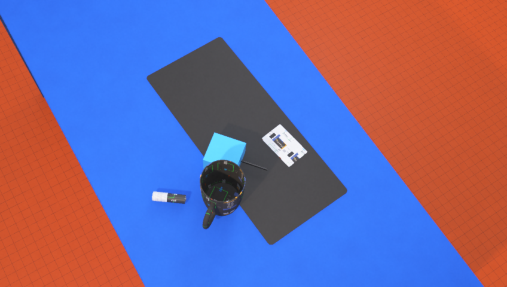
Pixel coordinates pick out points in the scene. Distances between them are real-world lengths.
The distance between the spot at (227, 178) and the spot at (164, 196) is 13.0 cm.
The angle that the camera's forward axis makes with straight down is 26°.
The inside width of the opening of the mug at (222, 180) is 8.1 cm.
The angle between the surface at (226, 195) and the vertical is 90°.
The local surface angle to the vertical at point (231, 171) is 3°.
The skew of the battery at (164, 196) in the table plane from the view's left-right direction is 5°.
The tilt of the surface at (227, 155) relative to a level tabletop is 0°.
